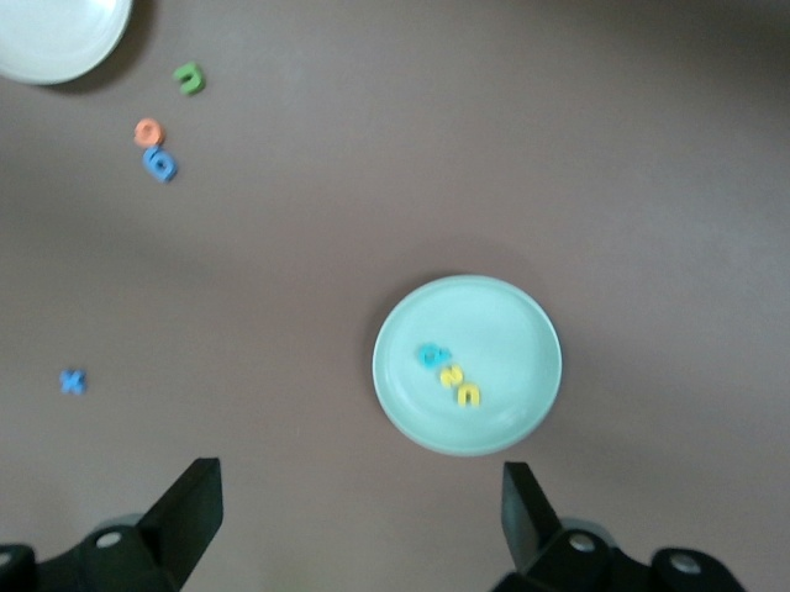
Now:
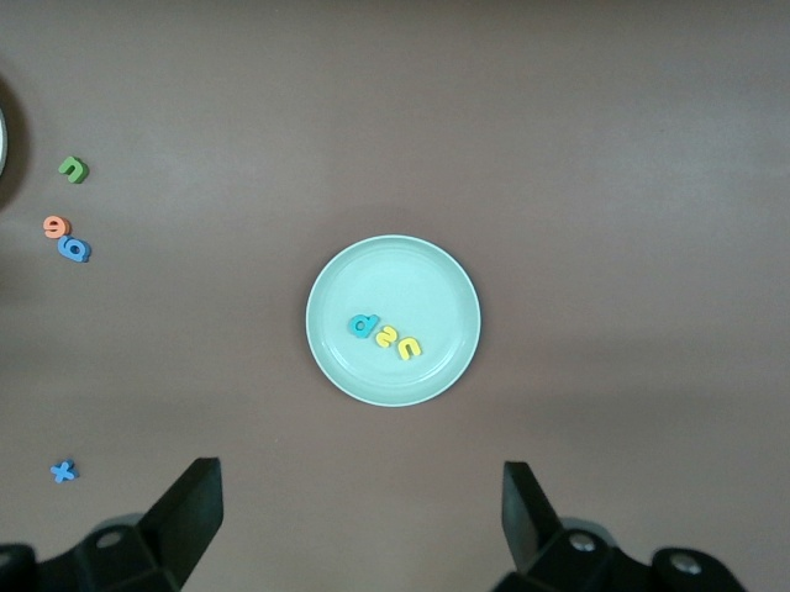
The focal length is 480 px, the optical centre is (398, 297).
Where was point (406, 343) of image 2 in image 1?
[468, 389]
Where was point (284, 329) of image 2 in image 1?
[349, 329]
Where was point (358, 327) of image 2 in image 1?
[427, 358]
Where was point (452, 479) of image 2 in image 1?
[455, 528]
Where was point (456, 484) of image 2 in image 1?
[457, 533]
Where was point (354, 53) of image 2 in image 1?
[542, 73]
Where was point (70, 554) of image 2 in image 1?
on the gripper
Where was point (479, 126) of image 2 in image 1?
[637, 203]
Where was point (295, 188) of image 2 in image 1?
[419, 191]
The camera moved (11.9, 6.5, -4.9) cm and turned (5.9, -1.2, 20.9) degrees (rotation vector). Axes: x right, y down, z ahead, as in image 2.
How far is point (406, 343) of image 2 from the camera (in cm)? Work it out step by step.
In image 1: (468, 389)
Lens distortion: small
Without the rotation = (468, 389) rotated by (-5.9, 1.2, -20.9) degrees = (518, 407)
Parallax in x = 518 - 406 = 112 px
Pixels from centre = 518 - 398 = 120 px
Depth = (focal length * move right - pixels from centre * move ahead) / parallax = (480 * 11.9 - 120 * (-4.9)) / 112 = (5712 - (-588)) / 112 = 6300 / 112 = 56.2 cm
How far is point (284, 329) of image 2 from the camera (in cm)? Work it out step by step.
In image 1: (349, 329)
Lens distortion: small
Without the rotation = (349, 329) rotated by (-5.9, 1.2, -20.9) degrees = (382, 392)
Parallax in x = 382 - 284 = 98 px
Pixels from centre = 382 - 398 = -16 px
Depth = (focal length * move right - pixels from centre * move ahead) / parallax = (480 * 11.9 - (-16) * (-4.9)) / 98 = (5712 - 78.4) / 98 = 5633.6 / 98 = 57.5 cm
